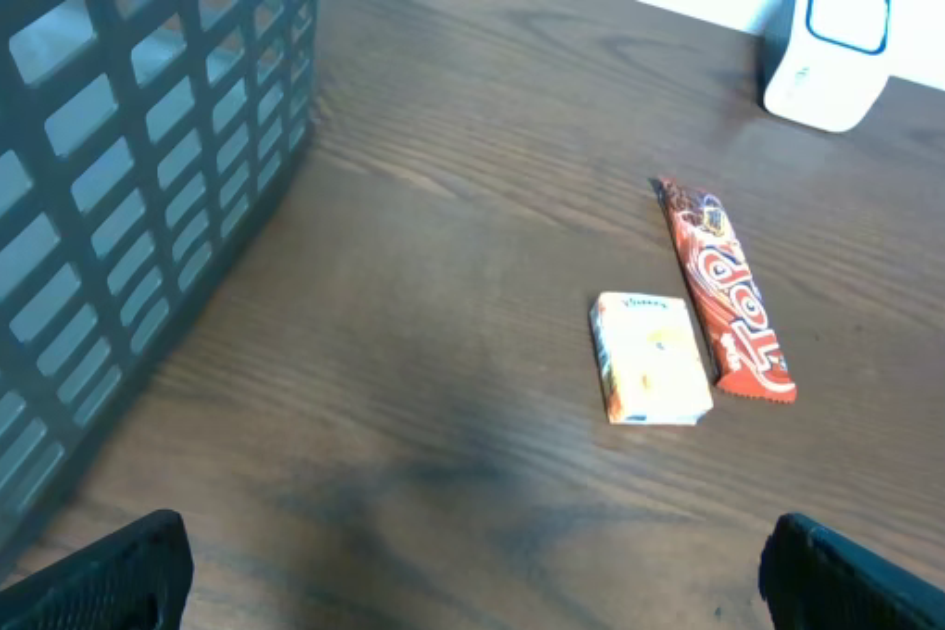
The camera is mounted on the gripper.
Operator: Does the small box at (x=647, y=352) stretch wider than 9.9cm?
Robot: Nope
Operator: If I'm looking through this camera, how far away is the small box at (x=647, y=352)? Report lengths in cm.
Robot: 32.6
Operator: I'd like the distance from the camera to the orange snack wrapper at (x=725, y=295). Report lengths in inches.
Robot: 14.8
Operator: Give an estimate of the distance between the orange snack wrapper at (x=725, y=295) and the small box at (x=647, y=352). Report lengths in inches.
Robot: 3.4
